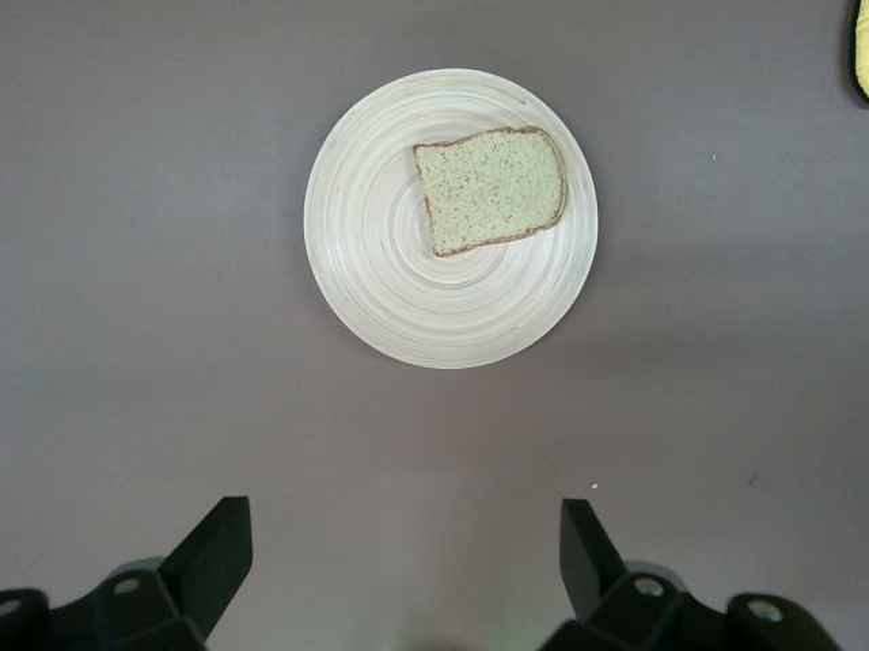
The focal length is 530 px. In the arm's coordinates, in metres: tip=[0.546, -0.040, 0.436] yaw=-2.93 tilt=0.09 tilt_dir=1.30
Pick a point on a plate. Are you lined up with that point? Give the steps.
Plate: at (463, 311)
Where the gripper would land: (446, 322)
Offset right in the image ≈ 0.019 m
Offset up in the image ≈ 0.011 m
Image right, in the arm's axes = (cos(yaw), sin(yaw)) = (cos(-2.93), sin(-2.93)) = (-0.978, -0.210)
Image up, in the arm's axes = (-sin(yaw), cos(yaw)) = (0.210, -0.978)
Move = offset right × image right + offset up × image up = 0.019 × (-0.978, -0.210) + 0.011 × (0.210, -0.978) = (-0.016, -0.015) m
Target = tip + move = (0.546, -0.040) + (-0.016, -0.015) = (0.530, -0.055) m
Distance to move = √((-0.016)² + (-0.015)²) = 0.022 m
Lined up (within 0.02 m)? 0.022 ≥ 0.02, so no
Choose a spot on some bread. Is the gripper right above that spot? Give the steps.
Bread: at (493, 183)
Where the gripper would land: (446, 322)
Offset right in the image ≈ 0.051 m
Offset up in the image ≈ 0.144 m
Image right, in the arm's axes = (cos(yaw), sin(yaw)) = (cos(-2.93), sin(-2.93)) = (-0.978, -0.210)
Image up, in the arm's axes = (-sin(yaw), cos(yaw)) = (0.210, -0.978)
Move = offset right × image right + offset up × image up = 0.051 × (-0.978, -0.210) + 0.144 × (0.210, -0.978) = (-0.020, -0.152) m
Target = tip + move = (0.546, -0.040) + (-0.020, -0.152) = (0.526, -0.192) m
Distance to move = √((-0.020)² + (-0.152)²) = 0.153 m
Lined up (within 0.02 m)? 0.153 ≥ 0.02, so no
